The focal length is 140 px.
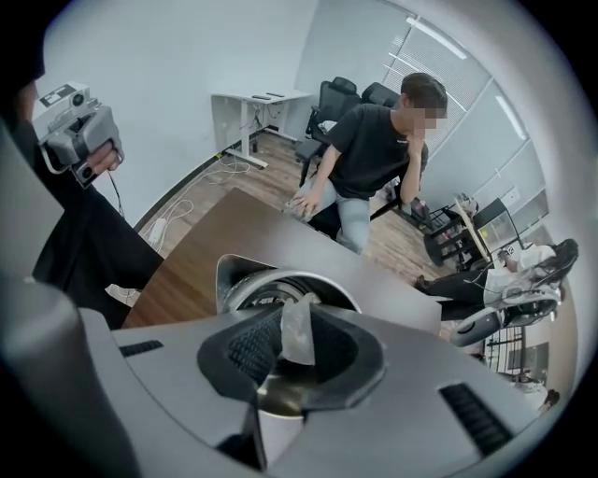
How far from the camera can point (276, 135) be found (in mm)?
2063

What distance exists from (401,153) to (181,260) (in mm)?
902

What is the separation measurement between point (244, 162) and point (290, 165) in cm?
58.7

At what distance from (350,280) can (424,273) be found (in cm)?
198.6

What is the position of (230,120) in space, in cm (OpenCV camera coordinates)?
(-76.5, -133.1, 127.9)

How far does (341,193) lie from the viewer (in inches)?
32.31

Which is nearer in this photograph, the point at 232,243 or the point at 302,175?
the point at 232,243

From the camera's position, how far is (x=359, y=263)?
1.150 feet

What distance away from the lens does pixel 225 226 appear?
1.023 ft

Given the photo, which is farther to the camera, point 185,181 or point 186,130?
point 185,181

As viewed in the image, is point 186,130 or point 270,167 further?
point 270,167

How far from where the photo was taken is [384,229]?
159.7 centimetres

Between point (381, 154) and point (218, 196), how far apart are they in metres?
1.38

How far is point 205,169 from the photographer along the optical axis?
1376 millimetres

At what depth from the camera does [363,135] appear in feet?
1.80

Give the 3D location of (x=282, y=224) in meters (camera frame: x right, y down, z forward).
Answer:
(-0.035, -0.028, 0.351)

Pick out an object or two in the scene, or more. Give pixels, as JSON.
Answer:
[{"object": "open kettle", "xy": [271, 279]}, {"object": "tea bag", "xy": [302, 344]}]

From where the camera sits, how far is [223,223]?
314 millimetres
